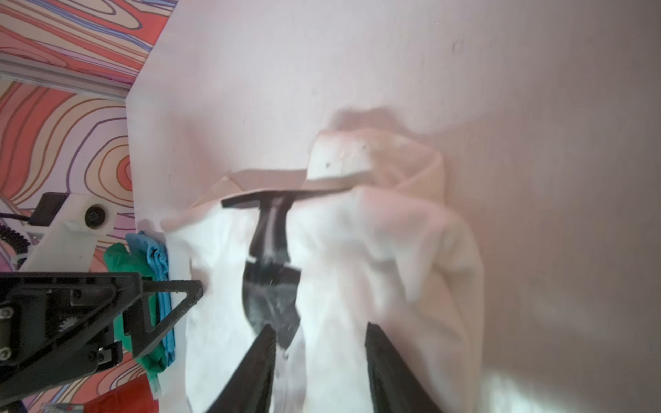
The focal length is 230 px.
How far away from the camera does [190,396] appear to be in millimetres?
223

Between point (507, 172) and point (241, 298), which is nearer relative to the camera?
point (507, 172)

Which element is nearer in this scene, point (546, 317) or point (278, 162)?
point (546, 317)

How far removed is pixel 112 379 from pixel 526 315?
0.87m

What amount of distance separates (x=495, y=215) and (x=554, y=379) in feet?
0.18

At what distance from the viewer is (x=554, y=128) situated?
73 mm

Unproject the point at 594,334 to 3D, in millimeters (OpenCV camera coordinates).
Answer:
(85, 37, 71)

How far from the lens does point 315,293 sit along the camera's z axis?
120 mm

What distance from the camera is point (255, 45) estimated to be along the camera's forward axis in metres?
0.18

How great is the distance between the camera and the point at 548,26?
7.3 centimetres

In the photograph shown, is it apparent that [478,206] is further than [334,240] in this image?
No

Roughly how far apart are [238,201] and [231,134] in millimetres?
75

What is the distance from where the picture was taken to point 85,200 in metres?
0.22

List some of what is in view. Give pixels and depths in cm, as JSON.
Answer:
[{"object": "shirt", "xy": [358, 267], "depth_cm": 10.4}]

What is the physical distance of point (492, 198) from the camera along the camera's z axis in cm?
8.5

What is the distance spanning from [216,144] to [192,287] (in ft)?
0.45

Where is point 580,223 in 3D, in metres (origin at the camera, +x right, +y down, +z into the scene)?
(0.080, 0.005, 0.071)

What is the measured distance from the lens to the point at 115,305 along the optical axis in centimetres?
15.8
